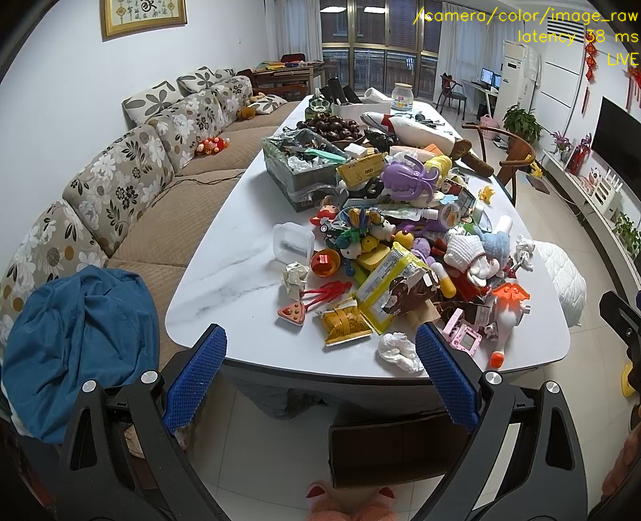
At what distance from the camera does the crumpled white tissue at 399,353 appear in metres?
0.312
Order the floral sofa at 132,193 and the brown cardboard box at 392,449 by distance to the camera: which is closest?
brown cardboard box
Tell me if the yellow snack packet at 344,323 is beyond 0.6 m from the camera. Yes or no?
no
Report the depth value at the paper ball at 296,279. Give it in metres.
0.358
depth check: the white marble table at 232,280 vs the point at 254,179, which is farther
point at 254,179
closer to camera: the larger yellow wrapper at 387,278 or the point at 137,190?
larger yellow wrapper at 387,278
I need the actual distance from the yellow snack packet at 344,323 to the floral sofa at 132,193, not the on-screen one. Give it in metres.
1.420
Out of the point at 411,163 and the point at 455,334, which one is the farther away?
point at 411,163
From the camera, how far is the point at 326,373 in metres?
0.310
